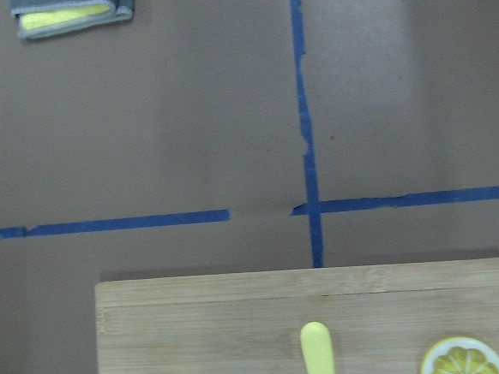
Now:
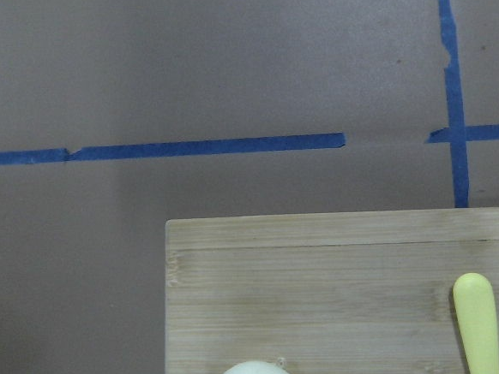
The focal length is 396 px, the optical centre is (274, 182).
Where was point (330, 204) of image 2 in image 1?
[220, 266]
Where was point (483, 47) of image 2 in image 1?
[333, 137]
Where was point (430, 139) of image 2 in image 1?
[294, 213]
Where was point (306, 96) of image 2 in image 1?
[200, 180]
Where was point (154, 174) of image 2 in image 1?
[90, 245]
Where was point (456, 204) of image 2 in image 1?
[314, 264]
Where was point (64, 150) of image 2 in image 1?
[23, 228]
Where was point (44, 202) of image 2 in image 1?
[11, 269]
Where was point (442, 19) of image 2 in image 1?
[302, 114]
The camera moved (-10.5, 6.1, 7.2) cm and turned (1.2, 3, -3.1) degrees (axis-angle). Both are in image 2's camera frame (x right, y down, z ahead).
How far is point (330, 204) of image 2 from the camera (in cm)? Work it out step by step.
Match in image 1: (220, 266)
Lens distortion: small
Without the rotation = (220, 266) rotated by (-1.2, -3, 3.1) degrees = (194, 272)
Parallax in x = 194 − 330 = -136 px
Pixels from centre = 194 − 274 = -80 px
Depth = (focal length × move right − pixels from centre × move ahead) ÷ parallax = (396 × (-10.5) − (-80) × 7.2) ÷ (-136) = (-4158 − (-576)) ÷ (-136) = -3582 ÷ (-136) = 26.3 cm
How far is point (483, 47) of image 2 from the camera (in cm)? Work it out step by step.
Match in image 1: (333, 137)
Lens distortion: small
Without the rotation = (333, 137) rotated by (-1.2, -3, 3.1) degrees = (314, 148)
Parallax in x = 314 − 483 = -169 px
Pixels from centre = 314 − 274 = 40 px
Depth = (focal length × move right − pixels from centre × move ahead) ÷ parallax = (396 × (-10.5) − 40 × 7.2) ÷ (-169) = (-4158 − 288) ÷ (-169) = -4446 ÷ (-169) = 26.3 cm
